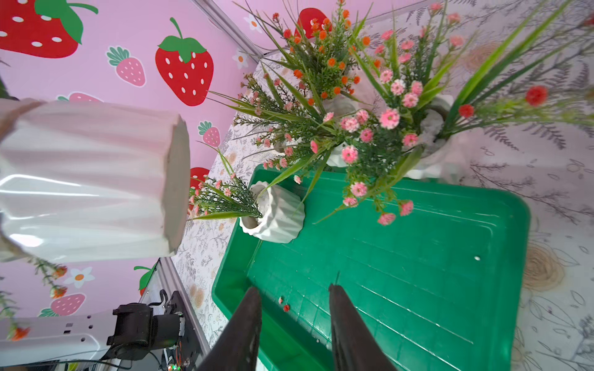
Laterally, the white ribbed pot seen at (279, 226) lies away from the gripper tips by 25 millimeters to the left.
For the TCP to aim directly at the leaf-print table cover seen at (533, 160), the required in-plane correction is 240 millimeters to the right and 12 millimeters up.
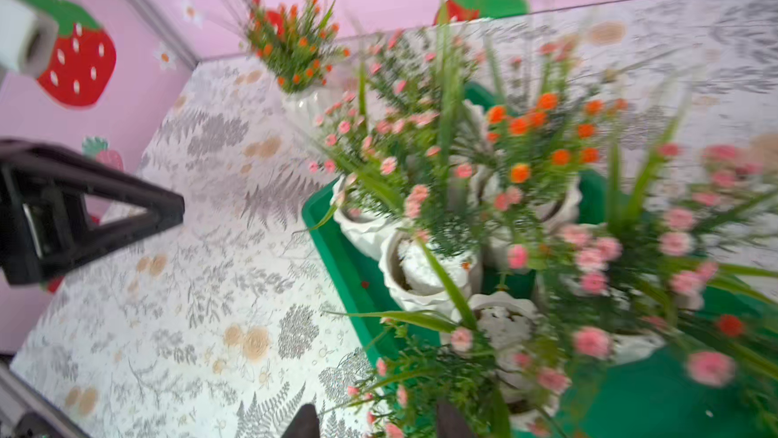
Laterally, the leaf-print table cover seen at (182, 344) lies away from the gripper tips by 273 millimeters to the left.
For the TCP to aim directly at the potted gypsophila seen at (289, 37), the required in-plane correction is 105 millimeters to the left and 144 millimeters up.
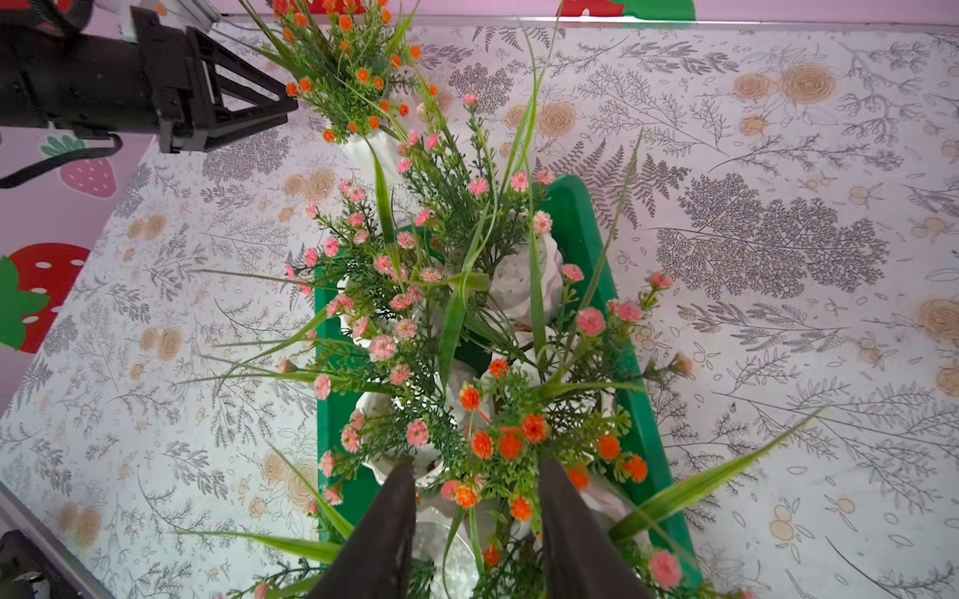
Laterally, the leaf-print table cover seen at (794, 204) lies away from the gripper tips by 263 millimeters to the right.
